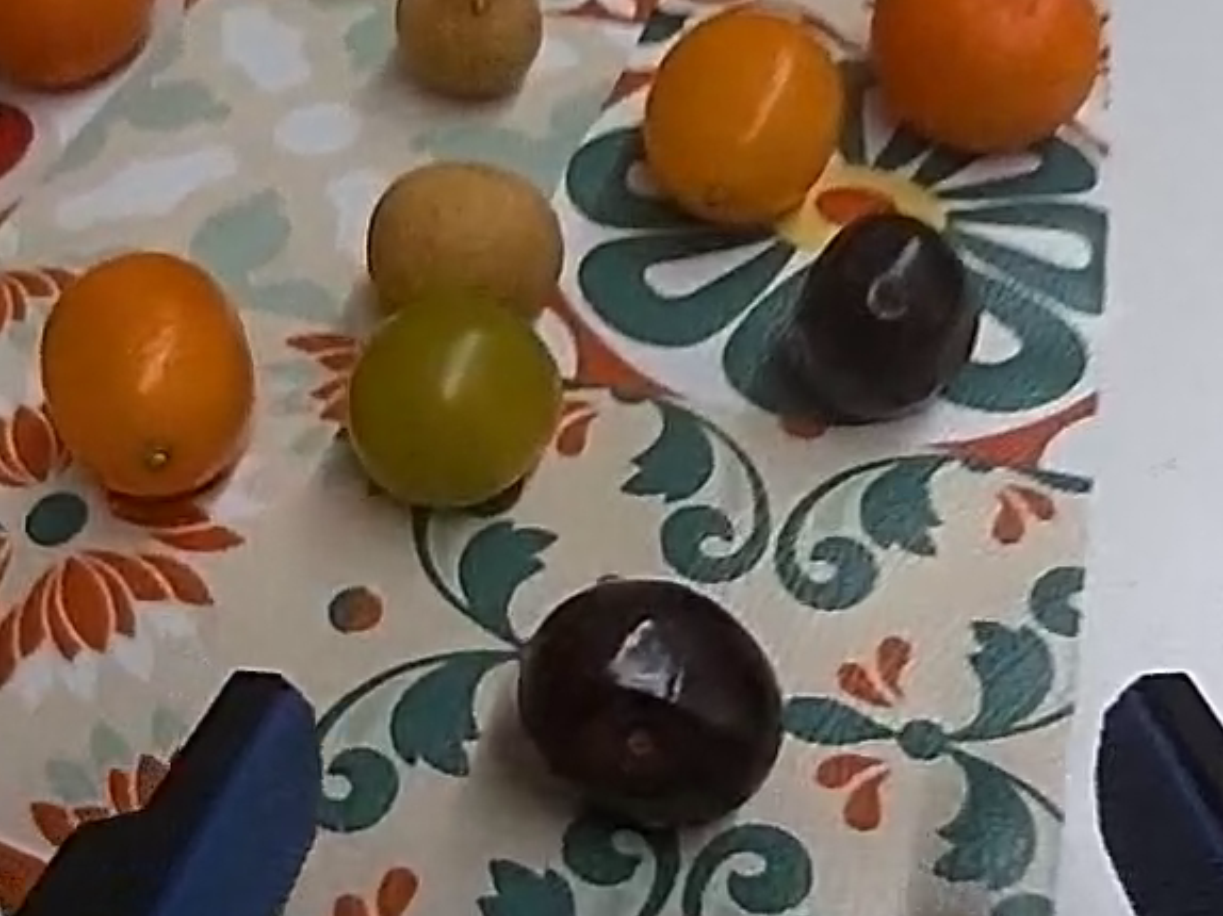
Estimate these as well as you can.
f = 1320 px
Prompt: Knock the small orange fruit @ x=981, y=30 into the green fruit @ x=459, y=386: which way does the green fruit @ x=459, y=386 go on camera, left or right?
Response: left

Prompt: If you scanned the image starting at its left edge, which would you reach last, the green fruit @ x=459, y=386 or the small orange fruit @ x=981, y=30?
Response: the small orange fruit

